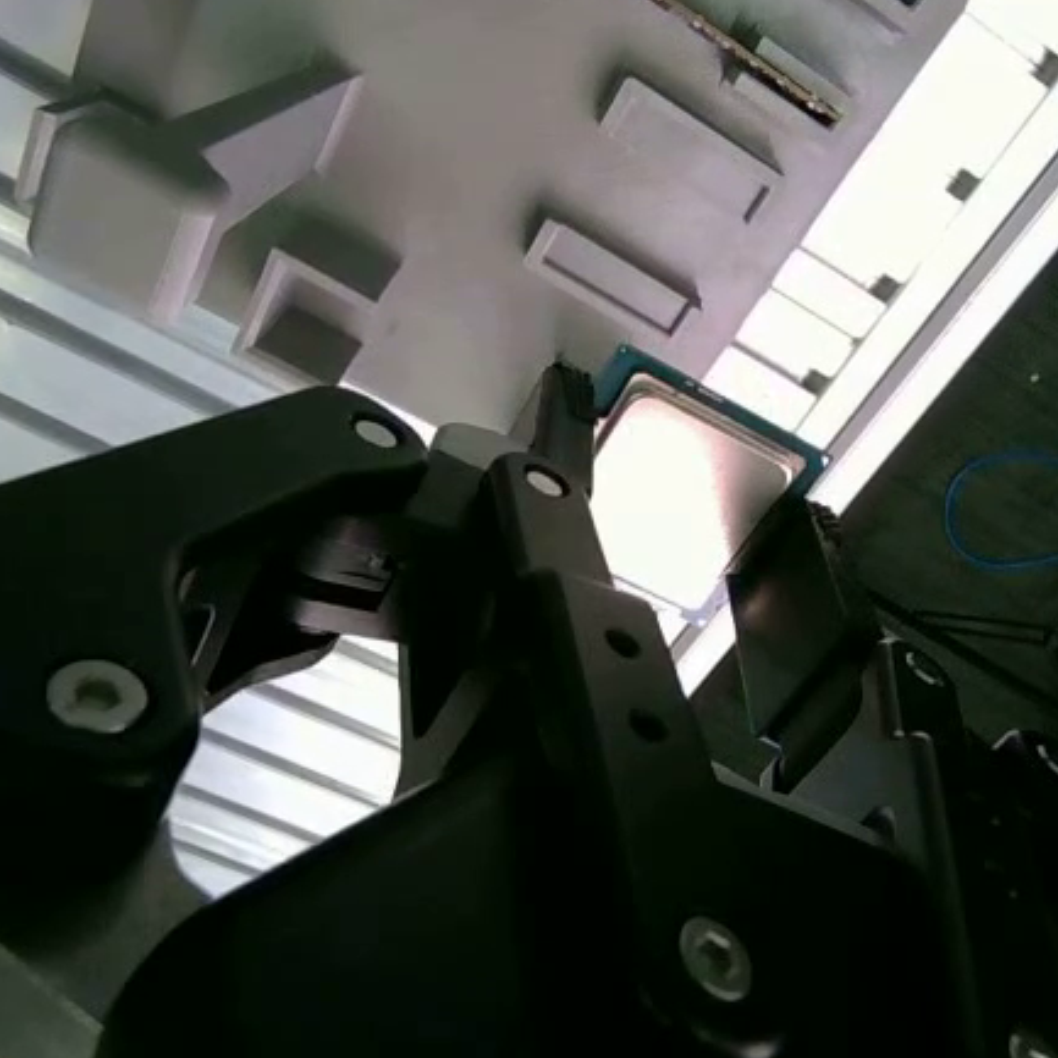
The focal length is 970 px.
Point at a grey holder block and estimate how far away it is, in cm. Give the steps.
Position in the image: (572, 260)
Edge pixels: (534, 239), (679, 325)
Size in pixels = √((679 − 534)² + (325 − 239)²) = 169 px
Real size ≈ 5.4 cm
Depth = focal length × real size ÷ size in pixels = 970 × 5.4 ÷ 169 = 31.0 cm
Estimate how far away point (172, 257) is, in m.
0.179
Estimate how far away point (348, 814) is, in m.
0.464
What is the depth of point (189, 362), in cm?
34.5
